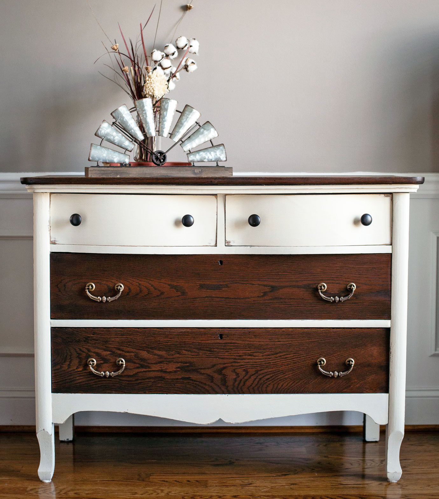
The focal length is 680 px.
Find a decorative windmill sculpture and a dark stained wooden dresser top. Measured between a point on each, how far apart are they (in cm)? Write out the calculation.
Decorative windmill sculpture: at (135, 135), depth: about 199.6 cm
Dark stained wooden dresser top: at (221, 181), depth: about 180.5 cm
Offset across the image: about 29.3 cm
Depth offset = 199.6 - 180.5 = 19.1 cm
Total distance = sqrt(offset across the image^2 + depth offset^2) = sqrt(29.3^2 + 19.1^2) = 35.0 cm
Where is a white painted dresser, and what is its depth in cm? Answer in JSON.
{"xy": [222, 299], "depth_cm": 184.9}
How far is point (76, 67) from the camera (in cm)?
226.5
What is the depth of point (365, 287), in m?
1.86
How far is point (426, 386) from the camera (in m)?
2.35
